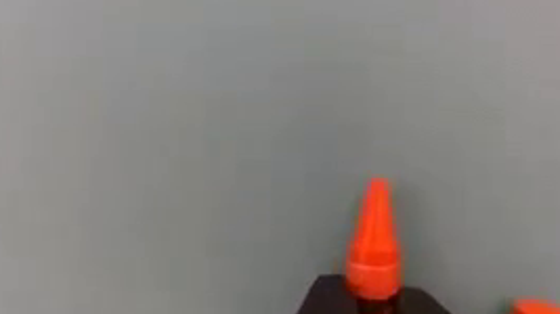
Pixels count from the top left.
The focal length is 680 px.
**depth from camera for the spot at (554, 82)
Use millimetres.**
93 millimetres

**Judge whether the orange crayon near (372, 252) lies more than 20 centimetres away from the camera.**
Nope

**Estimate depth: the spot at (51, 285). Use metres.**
0.108 metres

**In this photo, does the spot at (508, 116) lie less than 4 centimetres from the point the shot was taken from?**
Nope

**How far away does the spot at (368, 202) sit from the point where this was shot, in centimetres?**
9.8 centimetres

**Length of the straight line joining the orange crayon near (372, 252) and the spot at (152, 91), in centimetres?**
4.0 centimetres

